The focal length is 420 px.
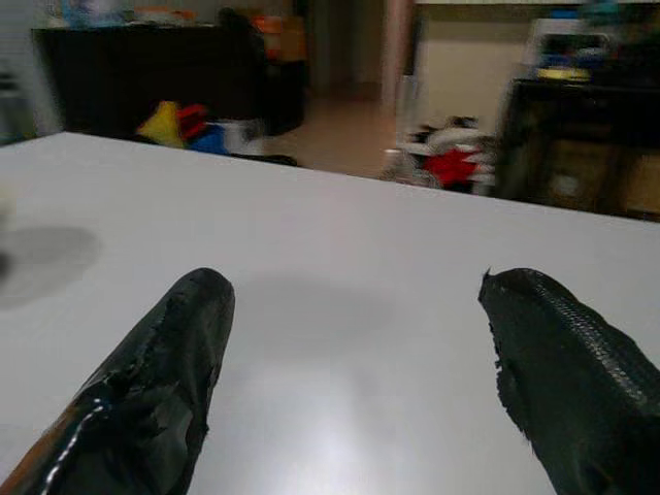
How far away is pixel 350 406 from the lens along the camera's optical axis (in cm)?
23.5

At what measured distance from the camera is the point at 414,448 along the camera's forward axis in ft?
0.69

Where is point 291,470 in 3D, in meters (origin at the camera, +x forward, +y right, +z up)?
(0.203, -0.020, -0.110)

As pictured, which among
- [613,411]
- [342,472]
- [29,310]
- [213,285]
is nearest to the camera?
[613,411]

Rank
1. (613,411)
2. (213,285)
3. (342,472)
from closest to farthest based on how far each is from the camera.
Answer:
(613,411), (213,285), (342,472)

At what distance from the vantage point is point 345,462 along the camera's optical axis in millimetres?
207

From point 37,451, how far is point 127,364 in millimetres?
15

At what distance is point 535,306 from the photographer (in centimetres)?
7.9

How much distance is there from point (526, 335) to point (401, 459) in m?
0.15

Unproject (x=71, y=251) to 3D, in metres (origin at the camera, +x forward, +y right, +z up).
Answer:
(0.378, -0.237, -0.006)

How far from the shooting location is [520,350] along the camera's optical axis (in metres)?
0.09

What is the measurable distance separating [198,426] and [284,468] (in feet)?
0.50

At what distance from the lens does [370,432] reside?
0.725 ft

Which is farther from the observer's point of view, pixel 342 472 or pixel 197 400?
pixel 342 472

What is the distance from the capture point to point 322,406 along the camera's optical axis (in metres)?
0.23

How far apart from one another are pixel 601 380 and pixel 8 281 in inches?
16.15

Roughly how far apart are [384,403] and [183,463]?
0.602ft

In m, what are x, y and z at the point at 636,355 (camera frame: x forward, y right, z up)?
(0.065, 0.047, -0.017)

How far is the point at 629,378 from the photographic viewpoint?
0.203 feet

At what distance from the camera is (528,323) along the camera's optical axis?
8.2cm

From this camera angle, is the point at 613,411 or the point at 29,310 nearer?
the point at 613,411

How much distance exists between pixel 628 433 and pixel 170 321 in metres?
0.07

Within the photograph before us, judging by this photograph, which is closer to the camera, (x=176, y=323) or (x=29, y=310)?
(x=176, y=323)
